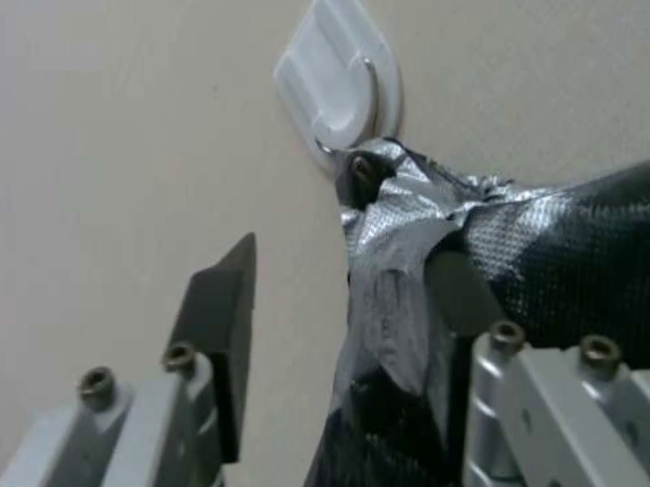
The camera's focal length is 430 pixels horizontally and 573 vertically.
Question: Tell me: the white wall hook at (x=339, y=76) or the surface at (x=164, y=217), which is nearer the camera? Return JSON.
Answer: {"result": "white wall hook at (x=339, y=76)"}

Question: Is the surface at (x=11, y=302) more than 10 inches from where the picture was taken? Return JSON.
Answer: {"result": true}

Question: Answer this for the image: the surface at (x=402, y=413) closer to the camera than the surface at (x=271, y=250)? Return JSON.
Answer: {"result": true}

Question: How far does the camera sit from the surface at (x=149, y=111)? (Unit: inches) Return JSON.
Answer: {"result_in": 9.1}

